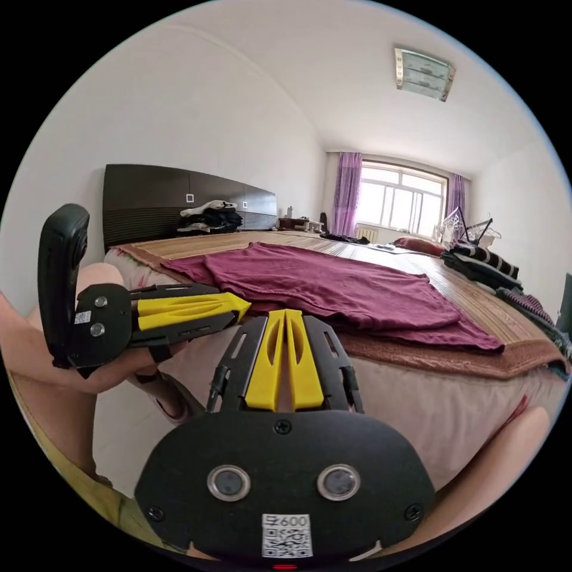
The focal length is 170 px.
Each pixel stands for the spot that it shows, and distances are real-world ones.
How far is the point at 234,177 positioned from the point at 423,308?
7.032 ft

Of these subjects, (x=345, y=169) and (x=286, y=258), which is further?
(x=345, y=169)

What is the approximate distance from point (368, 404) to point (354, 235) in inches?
179.59

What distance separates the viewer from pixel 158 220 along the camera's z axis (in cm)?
103.1

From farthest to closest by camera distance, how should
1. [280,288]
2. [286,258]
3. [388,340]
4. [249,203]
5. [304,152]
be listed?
[304,152], [249,203], [286,258], [280,288], [388,340]

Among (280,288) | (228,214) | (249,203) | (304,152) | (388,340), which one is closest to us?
(388,340)

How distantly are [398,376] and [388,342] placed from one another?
47 mm

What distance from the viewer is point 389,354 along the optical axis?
142 millimetres

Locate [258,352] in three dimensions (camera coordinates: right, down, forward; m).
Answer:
(-0.013, 0.030, 0.081)

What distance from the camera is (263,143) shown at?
181.6 centimetres

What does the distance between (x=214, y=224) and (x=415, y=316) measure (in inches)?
47.22

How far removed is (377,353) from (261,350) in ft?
0.415

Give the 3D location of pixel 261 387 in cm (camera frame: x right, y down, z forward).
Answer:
(-1.0, 4.0, 6.4)

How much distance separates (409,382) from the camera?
11.2cm

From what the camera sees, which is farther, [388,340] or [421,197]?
[421,197]

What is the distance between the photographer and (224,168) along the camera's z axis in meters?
1.495

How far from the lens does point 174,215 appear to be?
1146 mm

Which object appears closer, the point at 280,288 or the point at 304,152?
the point at 280,288

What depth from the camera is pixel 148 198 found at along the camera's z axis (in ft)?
2.966

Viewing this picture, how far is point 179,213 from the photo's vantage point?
1177 mm

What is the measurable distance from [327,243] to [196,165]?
145.1 cm

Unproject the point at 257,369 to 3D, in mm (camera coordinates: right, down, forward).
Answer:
(-12, 35, 72)

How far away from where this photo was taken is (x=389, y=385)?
117 mm
